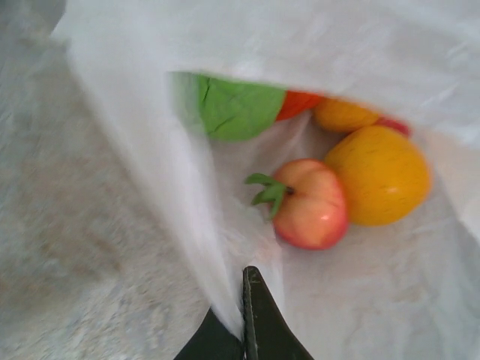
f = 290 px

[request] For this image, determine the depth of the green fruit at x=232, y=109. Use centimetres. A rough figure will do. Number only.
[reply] 17
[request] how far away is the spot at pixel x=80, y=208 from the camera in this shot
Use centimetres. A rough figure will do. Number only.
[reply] 15
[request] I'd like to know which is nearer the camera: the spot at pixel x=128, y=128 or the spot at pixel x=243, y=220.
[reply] spot at pixel x=128, y=128
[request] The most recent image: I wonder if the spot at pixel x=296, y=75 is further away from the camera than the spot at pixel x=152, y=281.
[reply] yes
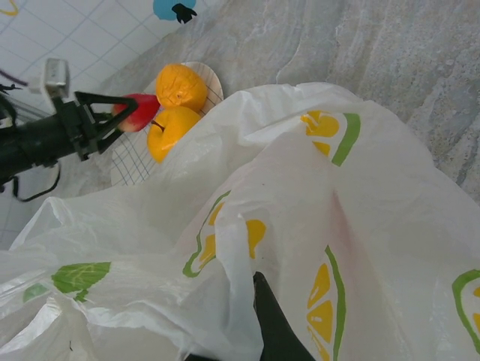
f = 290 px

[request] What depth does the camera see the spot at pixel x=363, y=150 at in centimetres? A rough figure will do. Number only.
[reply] 21
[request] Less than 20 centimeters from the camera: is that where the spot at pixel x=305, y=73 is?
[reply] no
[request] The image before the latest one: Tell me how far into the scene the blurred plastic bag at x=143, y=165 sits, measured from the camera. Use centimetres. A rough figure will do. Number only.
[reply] 17
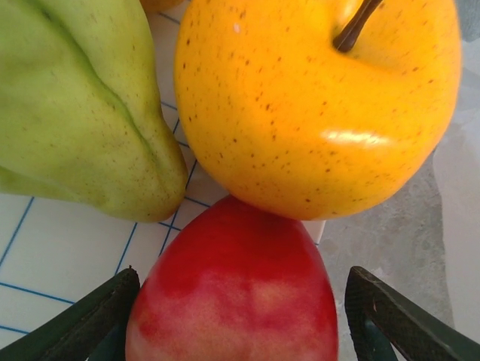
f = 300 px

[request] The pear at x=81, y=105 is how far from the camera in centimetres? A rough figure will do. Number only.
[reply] 6
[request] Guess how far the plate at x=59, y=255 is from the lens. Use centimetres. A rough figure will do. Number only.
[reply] 10
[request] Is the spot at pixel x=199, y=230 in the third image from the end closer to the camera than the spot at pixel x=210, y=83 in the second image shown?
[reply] yes
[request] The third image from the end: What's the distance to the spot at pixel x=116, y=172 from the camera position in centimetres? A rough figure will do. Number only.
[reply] 16
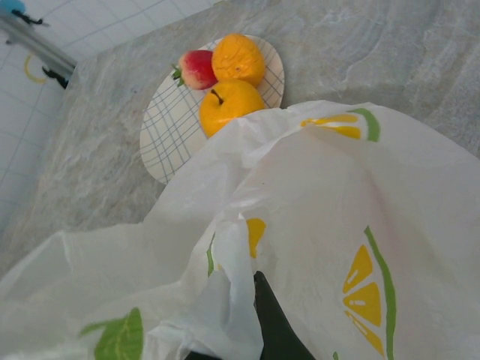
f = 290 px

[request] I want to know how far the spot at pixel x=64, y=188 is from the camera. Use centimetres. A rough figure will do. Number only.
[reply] 57
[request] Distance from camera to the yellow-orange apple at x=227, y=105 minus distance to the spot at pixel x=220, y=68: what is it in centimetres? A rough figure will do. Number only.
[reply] -5
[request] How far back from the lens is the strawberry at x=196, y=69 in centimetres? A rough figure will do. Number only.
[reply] 41
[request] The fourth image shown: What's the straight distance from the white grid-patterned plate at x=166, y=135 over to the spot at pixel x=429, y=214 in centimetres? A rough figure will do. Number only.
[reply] 37
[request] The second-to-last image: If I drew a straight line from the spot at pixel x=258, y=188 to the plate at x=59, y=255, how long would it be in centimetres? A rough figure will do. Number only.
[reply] 8
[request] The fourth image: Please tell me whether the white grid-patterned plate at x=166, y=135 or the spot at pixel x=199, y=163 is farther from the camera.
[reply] white grid-patterned plate at x=166, y=135
